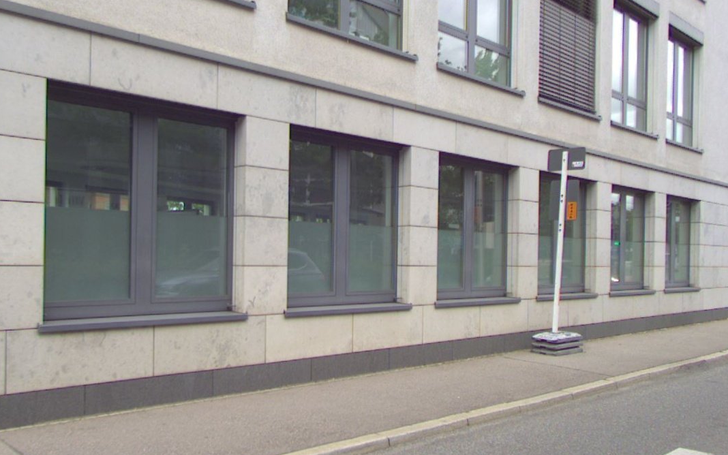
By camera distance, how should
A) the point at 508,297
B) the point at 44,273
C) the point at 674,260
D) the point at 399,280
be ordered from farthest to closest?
the point at 674,260, the point at 508,297, the point at 399,280, the point at 44,273

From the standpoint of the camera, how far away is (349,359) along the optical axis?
7.94 m

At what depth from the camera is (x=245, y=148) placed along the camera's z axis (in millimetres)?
6951

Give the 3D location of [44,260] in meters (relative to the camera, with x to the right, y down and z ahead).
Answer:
(-2.62, 0.26, 5.27)

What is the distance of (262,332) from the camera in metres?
6.98

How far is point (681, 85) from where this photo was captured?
17266mm

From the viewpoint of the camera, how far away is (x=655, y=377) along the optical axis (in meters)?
9.29

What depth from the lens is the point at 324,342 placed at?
766 cm

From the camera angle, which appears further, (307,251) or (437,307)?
(437,307)

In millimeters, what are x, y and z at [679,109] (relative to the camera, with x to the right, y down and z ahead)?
(7002, -2538, 16402)

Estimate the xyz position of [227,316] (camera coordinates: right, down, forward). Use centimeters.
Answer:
(-137, 86, 661)

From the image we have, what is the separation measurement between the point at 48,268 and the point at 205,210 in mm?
1737

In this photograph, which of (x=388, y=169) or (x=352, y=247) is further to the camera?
(x=388, y=169)

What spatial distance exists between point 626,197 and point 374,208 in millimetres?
7490

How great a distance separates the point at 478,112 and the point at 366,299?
10.8ft

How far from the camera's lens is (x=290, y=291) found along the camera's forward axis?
756cm

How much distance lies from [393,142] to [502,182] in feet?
9.76

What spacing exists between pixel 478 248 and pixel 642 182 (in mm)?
5482

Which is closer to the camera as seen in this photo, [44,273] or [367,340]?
[44,273]

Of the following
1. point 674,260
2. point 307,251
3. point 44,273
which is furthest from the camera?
point 674,260

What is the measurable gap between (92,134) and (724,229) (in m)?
15.3

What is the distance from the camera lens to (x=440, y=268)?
9720mm

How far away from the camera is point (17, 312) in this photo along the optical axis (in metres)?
5.10
